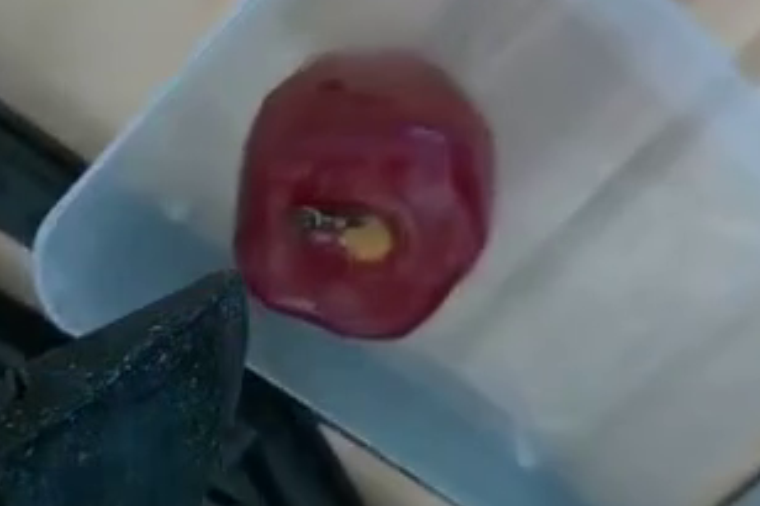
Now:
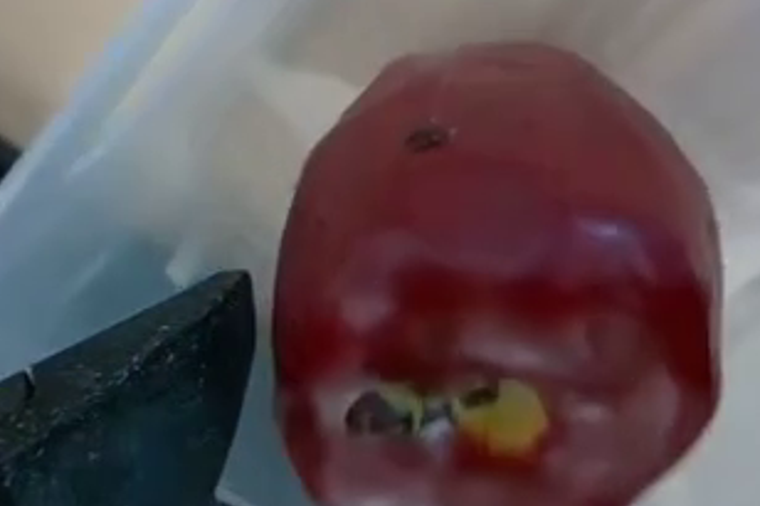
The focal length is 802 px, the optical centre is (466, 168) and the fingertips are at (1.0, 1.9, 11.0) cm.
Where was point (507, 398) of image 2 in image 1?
[370, 226]
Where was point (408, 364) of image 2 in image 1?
[317, 198]
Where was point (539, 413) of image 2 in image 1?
[387, 239]
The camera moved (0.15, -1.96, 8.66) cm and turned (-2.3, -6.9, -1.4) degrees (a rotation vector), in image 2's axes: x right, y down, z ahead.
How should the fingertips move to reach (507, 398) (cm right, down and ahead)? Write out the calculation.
In image 1: (370, 226)
Lens distortion: small
Corrected for the turn = (370, 226) rotated by (2.3, 6.9, 1.4) degrees = (466, 192)
Parallax in y = 192 − 398 = -206 px
Pixels from centre = 192 − 168 = 24 px
Depth = (focal length × move down − pixels from centre × move ahead) ÷ parallax = (802 × (-1.96) − 24 × 8.66) ÷ (-206) = (-1571.92 − 207.84) ÷ (-206) = -1779.76 ÷ (-206) = 8.6 cm
Right of the camera = (x − centre x) × depth ÷ focal length = (507 − 466) × 8.6 ÷ 802 = 0.4 cm
Down from the camera = (y − centre y) × depth ÷ focal length = (398 − 168) × 8.6 ÷ 802 = 2.5 cm
From the fingertips = (right, down, depth) − fingertips = (0.4, 2.5, 8.6) − (1.0, 1.9, 11.0) = (-0.6, 0.6, -2.4) cm
Between the fingers? yes
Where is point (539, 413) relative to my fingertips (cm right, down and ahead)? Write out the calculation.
In image 1: (387, 239)
Lens distortion: small
Corrected for the turn = (387, 239) rotated by (2.3, 6.9, 1.4) degrees = (483, 206)
Parallax in y = 206 − 413 = -207 px
Pixels from centre = 206 − 168 = 38 px
Depth = (focal length × move down − pixels from centre × move ahead) ÷ parallax = (802 × (-1.96) − 38 × 8.66) ÷ (-207) = (-1571.92 − 329.08) ÷ (-207) = -1901 ÷ (-207) = 9.2 cm
Right of the camera = (x − centre x) × depth ÷ focal length = (539 − 466) × 9.2 ÷ 802 = 0.8 cm
Down from the camera = (y − centre y) × depth ÷ focal length = (413 − 168) × 9.2 ÷ 802 = 2.8 cm
From the fingertips = (right, down, depth) − fingertips = (0.8, 2.8, 9.2) − (1.0, 1.9, 11.0) = (-0.2, 0.9, -1.8) cm
Between the fingers? yes
